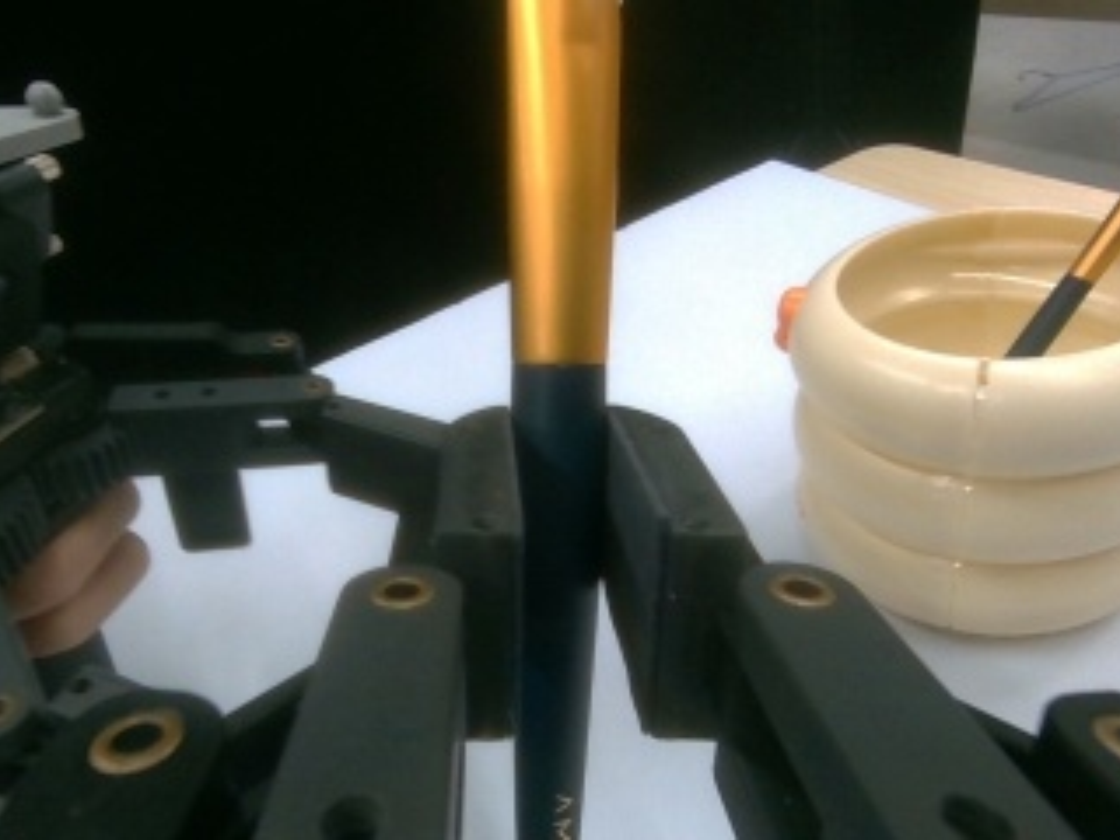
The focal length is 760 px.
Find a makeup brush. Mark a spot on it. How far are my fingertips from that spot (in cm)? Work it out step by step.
Where the fingertips would meet: pixel (545, 464), depth ≈ 11.2 cm
Makeup brush: pixel (558, 264), depth ≈ 8.1 cm
Forward = object depth − fingertip depth = 8.1 − 11.2 = -3.1 cm
Right of the fingertips ≈ -0.1 cm
Down from the fingertips ≈ -2.3 cm
Straight-line distance = √(forward² + right² + down²) = √((-3.1)² + (-0.1)² + (-2.3)²) = 3.9 cm
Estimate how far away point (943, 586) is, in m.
0.22
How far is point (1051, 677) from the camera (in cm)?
21.4
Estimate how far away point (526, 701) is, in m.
0.09
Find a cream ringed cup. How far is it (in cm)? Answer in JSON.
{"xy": [999, 435], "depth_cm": 17.6}
